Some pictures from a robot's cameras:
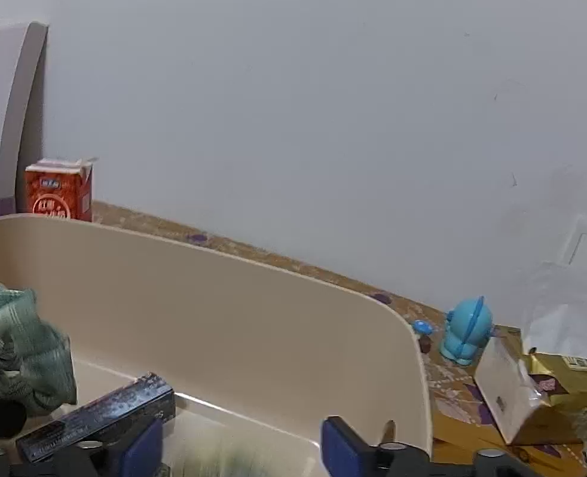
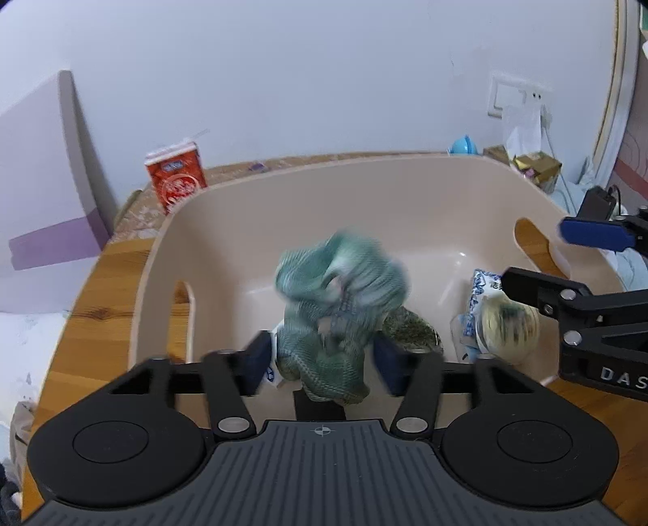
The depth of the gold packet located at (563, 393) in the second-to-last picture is 309 mm.
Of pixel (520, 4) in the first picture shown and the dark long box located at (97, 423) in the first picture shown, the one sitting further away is pixel (520, 4) in the first picture shown.
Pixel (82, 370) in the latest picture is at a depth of 231 mm.
